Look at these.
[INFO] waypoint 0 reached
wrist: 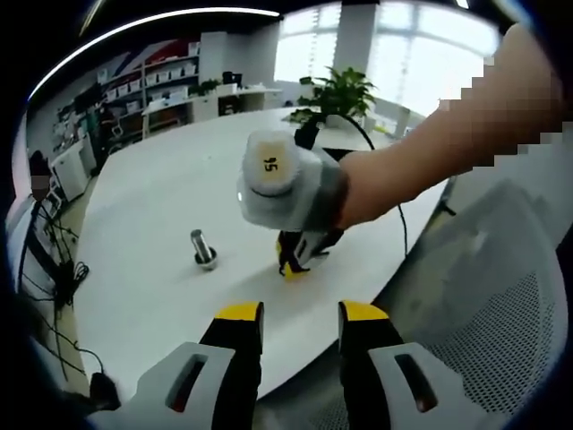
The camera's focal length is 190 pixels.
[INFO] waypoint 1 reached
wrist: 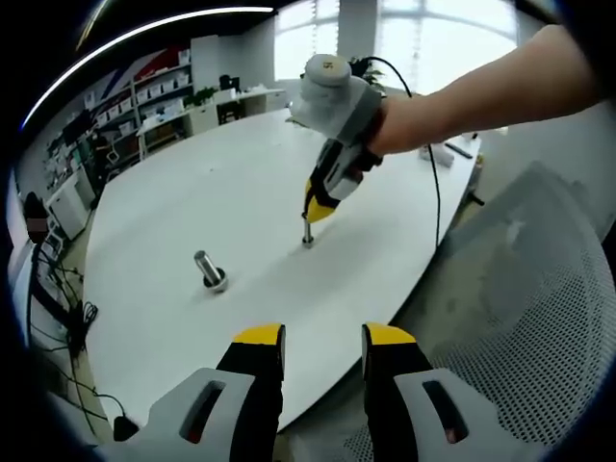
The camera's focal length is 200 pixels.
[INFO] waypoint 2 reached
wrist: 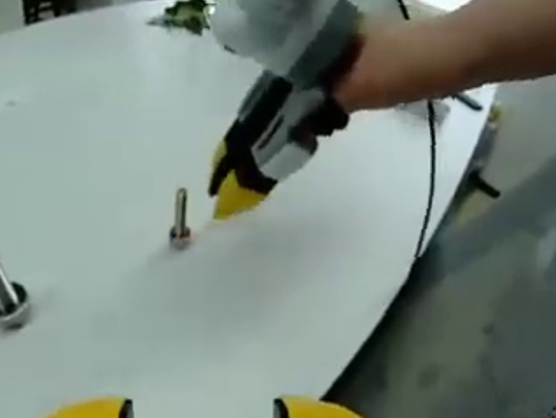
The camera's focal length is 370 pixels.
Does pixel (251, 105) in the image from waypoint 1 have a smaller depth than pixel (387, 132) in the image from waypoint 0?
nope
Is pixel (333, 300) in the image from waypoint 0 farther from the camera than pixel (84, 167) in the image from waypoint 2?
nope
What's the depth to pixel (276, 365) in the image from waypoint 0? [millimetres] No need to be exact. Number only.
178
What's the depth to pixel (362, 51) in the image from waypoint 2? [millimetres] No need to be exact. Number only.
212
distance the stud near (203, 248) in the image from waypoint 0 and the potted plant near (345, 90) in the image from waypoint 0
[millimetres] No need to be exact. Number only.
943
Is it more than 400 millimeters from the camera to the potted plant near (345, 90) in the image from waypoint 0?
yep
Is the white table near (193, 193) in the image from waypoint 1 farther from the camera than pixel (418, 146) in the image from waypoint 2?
nope
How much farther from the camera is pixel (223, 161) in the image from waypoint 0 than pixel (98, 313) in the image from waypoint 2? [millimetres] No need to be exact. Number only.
280
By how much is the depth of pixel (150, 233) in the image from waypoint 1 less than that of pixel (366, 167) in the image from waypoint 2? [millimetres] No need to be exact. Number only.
156
